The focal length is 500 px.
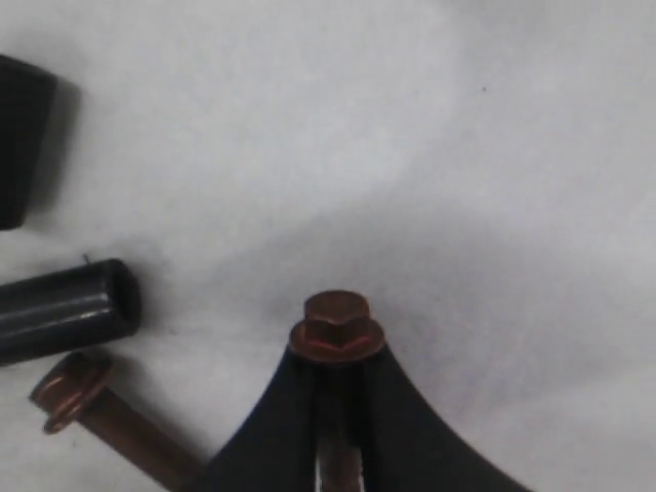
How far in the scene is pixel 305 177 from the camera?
0.115m

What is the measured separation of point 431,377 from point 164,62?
100 mm

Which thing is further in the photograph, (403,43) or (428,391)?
(428,391)

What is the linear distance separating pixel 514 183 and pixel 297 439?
0.256ft

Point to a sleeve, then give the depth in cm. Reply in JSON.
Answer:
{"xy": [62, 309], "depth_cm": 10.3}

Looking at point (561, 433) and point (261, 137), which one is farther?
point (561, 433)

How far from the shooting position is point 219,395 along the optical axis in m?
0.129

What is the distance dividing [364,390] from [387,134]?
0.056 metres

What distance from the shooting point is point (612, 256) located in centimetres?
13.0

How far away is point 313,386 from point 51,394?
0.189ft

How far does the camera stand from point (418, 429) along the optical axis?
0.079m

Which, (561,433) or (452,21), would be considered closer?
(452,21)

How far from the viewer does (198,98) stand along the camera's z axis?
10.7 centimetres

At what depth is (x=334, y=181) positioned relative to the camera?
116 millimetres

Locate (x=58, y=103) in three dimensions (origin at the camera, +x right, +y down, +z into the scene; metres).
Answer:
(-0.056, -0.025, 0.105)

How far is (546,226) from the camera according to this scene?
0.125m

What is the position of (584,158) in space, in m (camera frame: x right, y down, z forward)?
(0.060, -0.016, 0.121)

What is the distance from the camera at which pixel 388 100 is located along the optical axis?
11.2 cm
